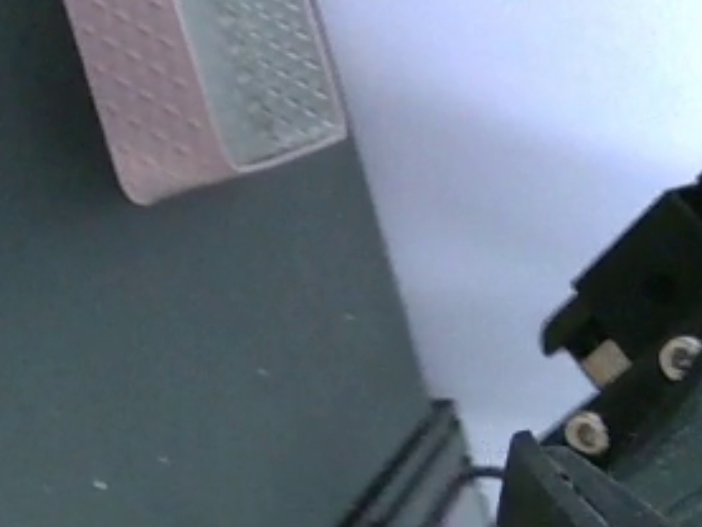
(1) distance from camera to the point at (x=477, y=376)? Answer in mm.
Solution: The z-distance from the camera to the point at (x=477, y=376) is 787 mm.
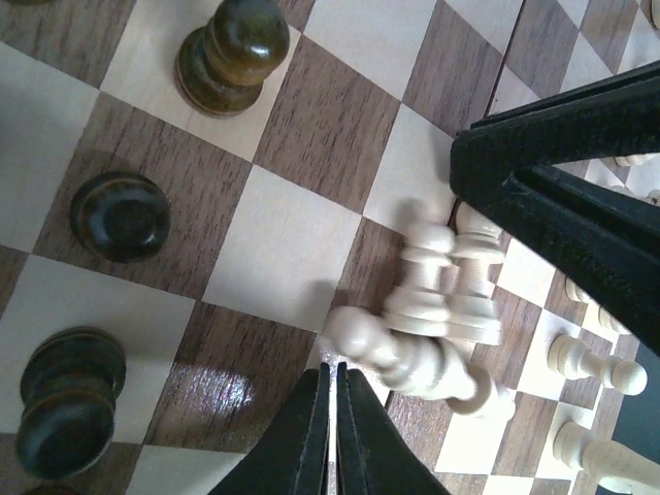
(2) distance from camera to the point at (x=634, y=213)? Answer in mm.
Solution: The z-distance from the camera to the point at (x=634, y=213) is 92 mm.
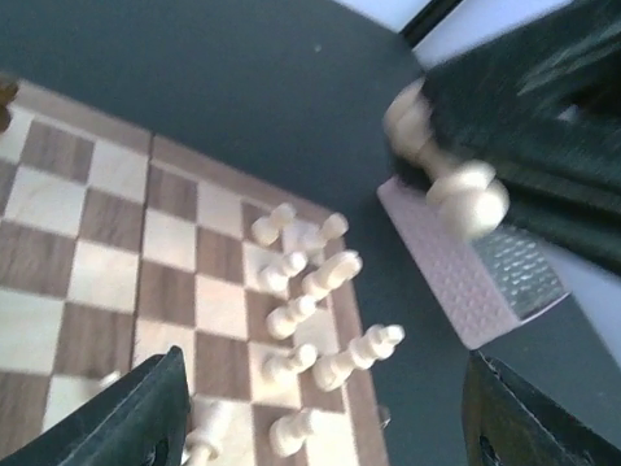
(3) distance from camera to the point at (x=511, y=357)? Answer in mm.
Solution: The z-distance from the camera to the point at (x=511, y=357) is 475 mm.
